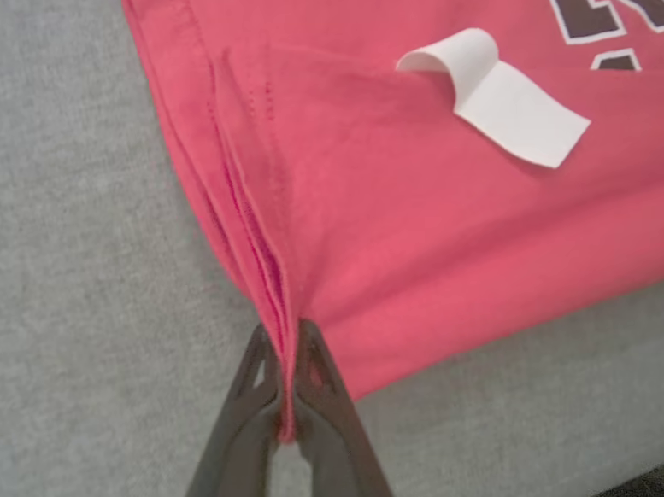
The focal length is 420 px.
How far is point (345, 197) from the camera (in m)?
0.128
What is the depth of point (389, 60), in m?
0.136
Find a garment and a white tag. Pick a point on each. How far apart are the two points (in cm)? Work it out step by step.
Garment: pixel (393, 233), depth ≈ 12.8 cm
White tag: pixel (503, 103), depth ≈ 13.6 cm
Gap across the image ≈ 5.9 cm
Depth gap = 13.6 - 12.8 = 0.8 cm
Straight-line distance = sqrt(gap across the image^2 + depth gap^2) = sqrt(5.9^2 + 0.8^2) = 6.0 cm
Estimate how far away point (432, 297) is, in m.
0.130
